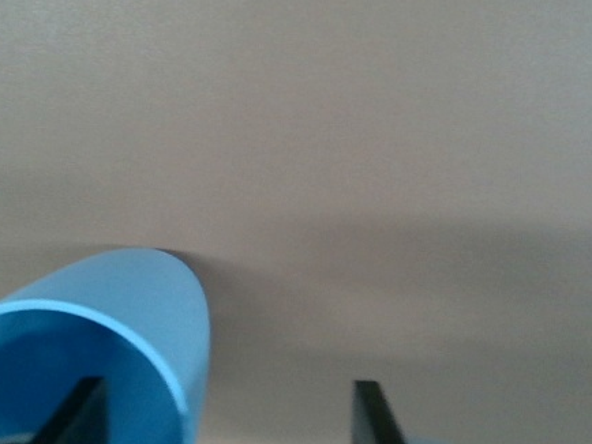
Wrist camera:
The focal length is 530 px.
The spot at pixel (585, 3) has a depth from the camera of 22.2 centimetres.
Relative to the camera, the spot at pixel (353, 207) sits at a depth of 23.9 centimetres.
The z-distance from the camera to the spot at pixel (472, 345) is 25.4 centimetres.
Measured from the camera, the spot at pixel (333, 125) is 23.1 centimetres away.
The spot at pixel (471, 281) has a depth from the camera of 24.7 centimetres.
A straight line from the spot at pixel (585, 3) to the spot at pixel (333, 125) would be 11.6 centimetres long.
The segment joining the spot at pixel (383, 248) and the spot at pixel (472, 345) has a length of 6.4 centimetres.
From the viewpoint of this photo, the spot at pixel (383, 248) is 24.3 centimetres away.
